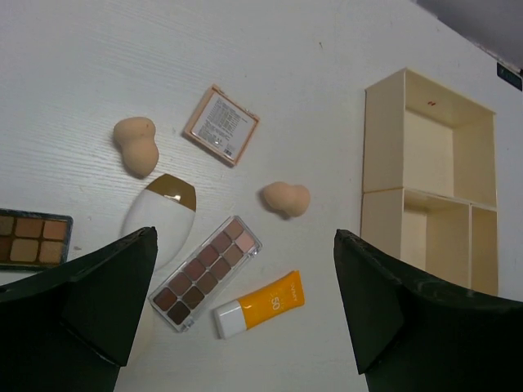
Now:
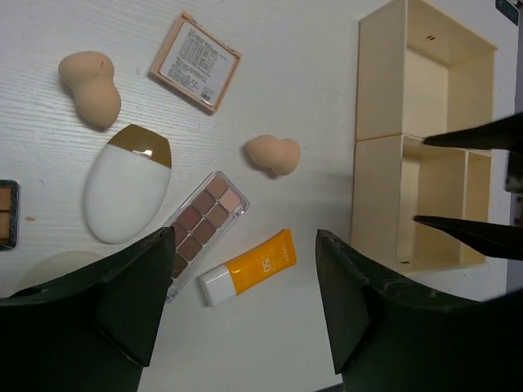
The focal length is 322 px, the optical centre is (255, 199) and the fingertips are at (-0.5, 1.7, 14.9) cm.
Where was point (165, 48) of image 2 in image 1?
[197, 113]
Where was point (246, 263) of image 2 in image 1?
[257, 300]
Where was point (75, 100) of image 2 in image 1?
[123, 154]
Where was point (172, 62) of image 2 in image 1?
[202, 124]
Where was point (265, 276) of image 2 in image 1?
[274, 313]
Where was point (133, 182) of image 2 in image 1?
[163, 222]
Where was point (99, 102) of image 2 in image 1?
[141, 155]
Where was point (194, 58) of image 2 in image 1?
[220, 121]
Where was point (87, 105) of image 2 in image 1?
[132, 158]
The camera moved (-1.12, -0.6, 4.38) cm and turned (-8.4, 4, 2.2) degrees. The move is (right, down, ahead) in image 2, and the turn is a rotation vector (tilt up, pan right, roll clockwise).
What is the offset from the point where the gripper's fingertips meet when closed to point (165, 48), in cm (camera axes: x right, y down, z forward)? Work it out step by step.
Match in image 1: (197, 113)
Lens distortion: small, but the point shifts too little to triangulate reliably
Depth by eye ≈ 28.9 cm
Right of the camera ≈ -8.2 cm
Down from the camera ≈ -13.7 cm
Offset = (right, down, depth) − fingertips = (-8.2, -13.7, 28.9) − (-0.5, 1.7, 14.9) = (-7.7, -15.4, 14.0) cm
Between the fingers? no
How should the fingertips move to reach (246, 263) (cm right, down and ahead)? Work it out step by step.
Match in image 1: (257, 300)
Lens distortion: small
Without the rotation = (257, 300) rotated by (8.4, -4, -2.2) degrees = (238, 250)
Parallax in y = 250 − 263 = -13 px
Pixels from centre = 250 − 199 = 51 px
Depth = (focal length × move down − pixels from centre × move ahead) / parallax = (322 × (-0.6) − 51 × 4.38) / (-13) = (-193.2 − 223.38) / (-13) = -416.58 / (-13) = 32.0 cm
Right of the camera = (x − centre x) × depth / focal length = (246 − 255) × 32.0 / 322 = -0.9 cm
Down from the camera = (y − centre y) × depth / focal length = (263 − 199) × 32.0 / 322 = 6.4 cm
Offset = (right, down, depth) − fingertips = (-0.9, 6.4, 32.0) − (-0.5, 1.7, 14.9) = (-0.4, 4.7, 17.1) cm
Between the fingers? no
